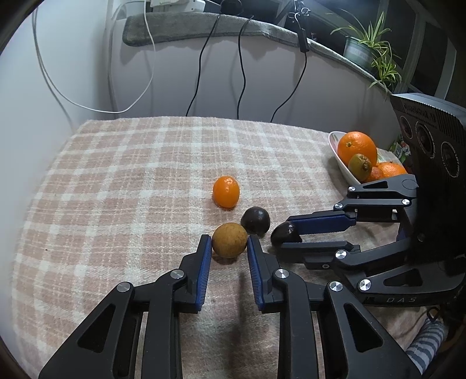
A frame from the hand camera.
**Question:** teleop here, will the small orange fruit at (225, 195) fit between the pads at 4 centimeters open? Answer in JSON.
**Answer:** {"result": true}

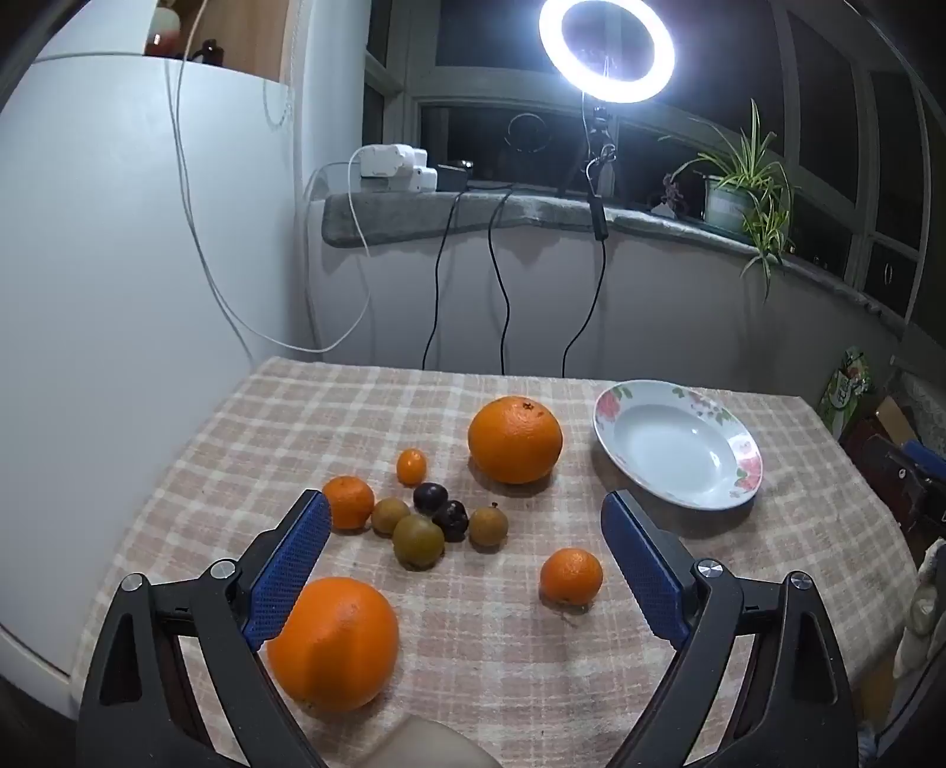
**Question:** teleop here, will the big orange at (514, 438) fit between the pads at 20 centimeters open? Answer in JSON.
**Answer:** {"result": true}

